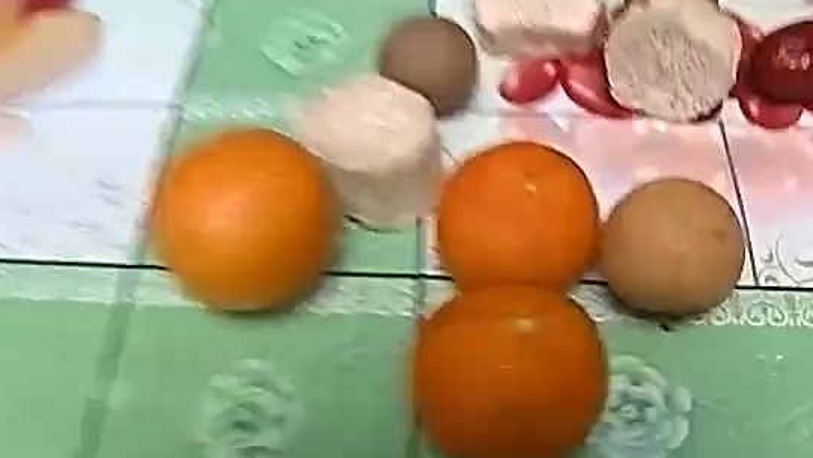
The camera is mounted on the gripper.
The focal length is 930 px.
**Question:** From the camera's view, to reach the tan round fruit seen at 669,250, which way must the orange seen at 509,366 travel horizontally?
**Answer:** right

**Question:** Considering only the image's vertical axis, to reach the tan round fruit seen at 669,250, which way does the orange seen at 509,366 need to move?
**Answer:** up

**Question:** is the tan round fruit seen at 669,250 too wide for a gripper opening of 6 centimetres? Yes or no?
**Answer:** no

